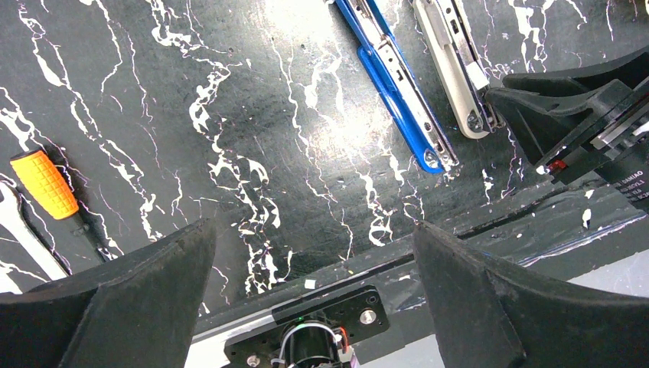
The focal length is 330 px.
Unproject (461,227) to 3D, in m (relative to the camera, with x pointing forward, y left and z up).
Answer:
(0.390, -0.170, -0.048)

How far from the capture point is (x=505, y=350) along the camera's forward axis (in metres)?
0.08

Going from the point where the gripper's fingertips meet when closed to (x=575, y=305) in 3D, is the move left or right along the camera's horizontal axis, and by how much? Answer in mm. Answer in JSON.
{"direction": "right", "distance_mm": 47}

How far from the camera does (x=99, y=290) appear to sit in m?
0.07

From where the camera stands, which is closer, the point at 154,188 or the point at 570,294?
the point at 570,294

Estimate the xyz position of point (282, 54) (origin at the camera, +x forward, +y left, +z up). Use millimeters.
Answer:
(300, 33, 120)

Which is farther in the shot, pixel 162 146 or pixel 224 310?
pixel 224 310

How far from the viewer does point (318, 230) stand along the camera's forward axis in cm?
36.4

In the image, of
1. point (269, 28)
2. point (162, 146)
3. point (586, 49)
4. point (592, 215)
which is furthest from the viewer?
point (592, 215)

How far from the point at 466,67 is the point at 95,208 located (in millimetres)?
378

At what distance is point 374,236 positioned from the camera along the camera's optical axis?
0.38 m

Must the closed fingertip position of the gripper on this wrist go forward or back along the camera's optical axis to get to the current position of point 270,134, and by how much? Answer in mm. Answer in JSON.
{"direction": "forward", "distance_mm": 173}

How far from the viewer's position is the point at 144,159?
0.31m

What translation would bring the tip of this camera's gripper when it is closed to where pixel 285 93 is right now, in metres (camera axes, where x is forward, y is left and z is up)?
(0.162, 0.028, 0.106)

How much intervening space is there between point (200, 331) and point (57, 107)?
0.917 ft

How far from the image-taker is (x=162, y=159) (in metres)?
0.32

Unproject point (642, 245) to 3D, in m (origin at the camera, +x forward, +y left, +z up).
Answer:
(0.433, -0.429, -0.078)

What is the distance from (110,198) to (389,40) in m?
0.30

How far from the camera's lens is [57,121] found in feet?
0.96

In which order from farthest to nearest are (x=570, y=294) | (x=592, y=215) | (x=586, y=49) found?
(x=592, y=215), (x=586, y=49), (x=570, y=294)

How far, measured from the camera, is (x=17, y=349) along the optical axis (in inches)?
2.17

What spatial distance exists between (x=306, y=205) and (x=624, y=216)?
0.41 metres

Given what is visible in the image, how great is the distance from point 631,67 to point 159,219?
397 millimetres

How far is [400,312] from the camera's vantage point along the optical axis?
0.42m

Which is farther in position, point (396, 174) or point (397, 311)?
point (397, 311)

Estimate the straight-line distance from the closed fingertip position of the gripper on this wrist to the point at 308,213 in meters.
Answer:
0.21

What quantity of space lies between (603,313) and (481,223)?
1.226 feet
